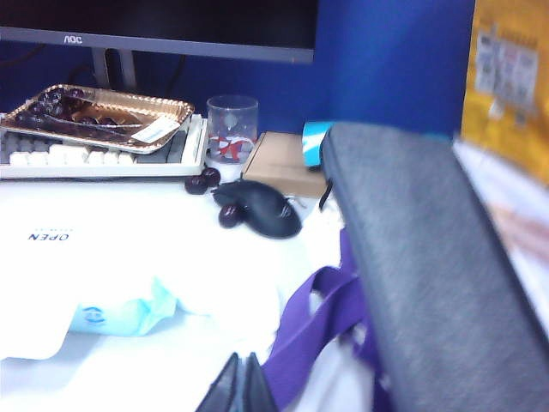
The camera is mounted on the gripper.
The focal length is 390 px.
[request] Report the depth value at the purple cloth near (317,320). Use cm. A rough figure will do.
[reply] approximately 27 centimeters
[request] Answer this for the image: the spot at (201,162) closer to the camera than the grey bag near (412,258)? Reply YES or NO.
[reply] NO
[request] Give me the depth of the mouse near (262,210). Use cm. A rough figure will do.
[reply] approximately 44 centimeters
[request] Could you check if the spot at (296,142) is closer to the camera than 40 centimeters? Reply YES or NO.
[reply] NO
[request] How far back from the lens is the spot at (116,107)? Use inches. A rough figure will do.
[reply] approximately 23 inches
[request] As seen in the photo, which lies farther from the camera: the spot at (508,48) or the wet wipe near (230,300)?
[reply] the spot at (508,48)
